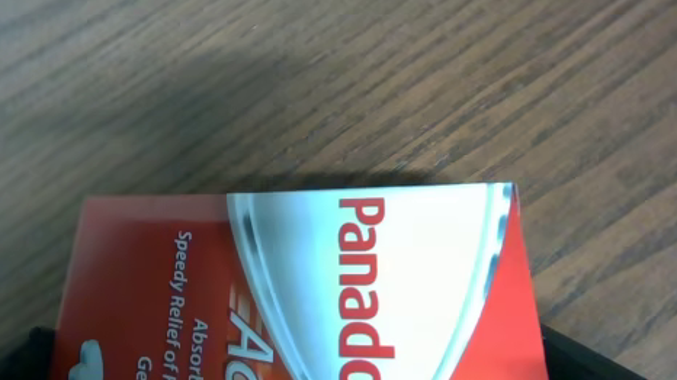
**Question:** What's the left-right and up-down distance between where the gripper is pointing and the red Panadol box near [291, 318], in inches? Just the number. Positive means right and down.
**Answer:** (+0.1, -0.7)

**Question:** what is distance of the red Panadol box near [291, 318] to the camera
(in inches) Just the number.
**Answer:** 3.1

